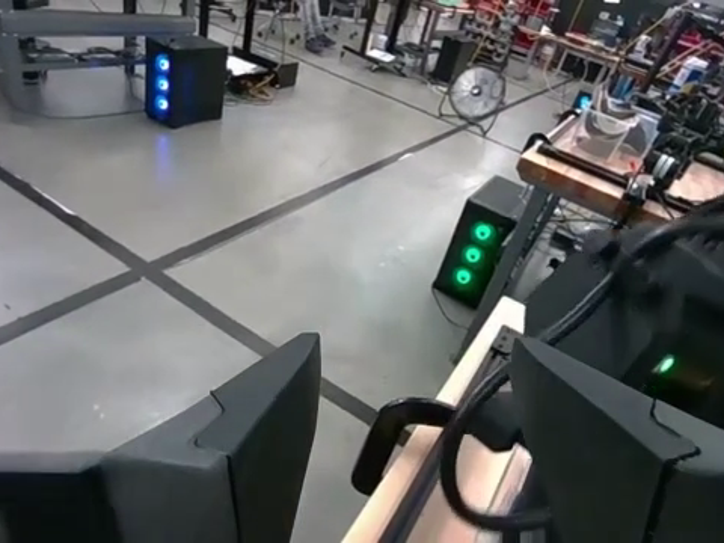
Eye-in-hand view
Query: Of the two, the surface at x=0, y=302 and the surface at x=355, y=498, which is closest to the camera?
Result: Going with the surface at x=355, y=498.
Query: What is the distance between the surface at x=551, y=466 and the surface at x=412, y=91, measured point to point?
Result: My estimate is 5.64 metres.
Query: In terms of distance from the camera, by what margin does the surface at x=101, y=50 exceed the surface at x=551, y=466?
Result: Something like 3.11 metres.
Query: Need to know the nearer one: the surface at x=371, y=267 or the surface at x=412, y=91.
Result: The surface at x=371, y=267 is closer to the camera.
Query: I'd like the distance from the camera to the surface at x=374, y=404.
Result: Roughly 1.65 metres from the viewpoint.
Query: Checking: how far is the surface at x=101, y=50 from the surface at x=371, y=267?
Result: It comes to 2.37 metres.
Query: dist the surface at x=374, y=404 to the surface at x=0, y=302?
Result: It comes to 1.28 metres.
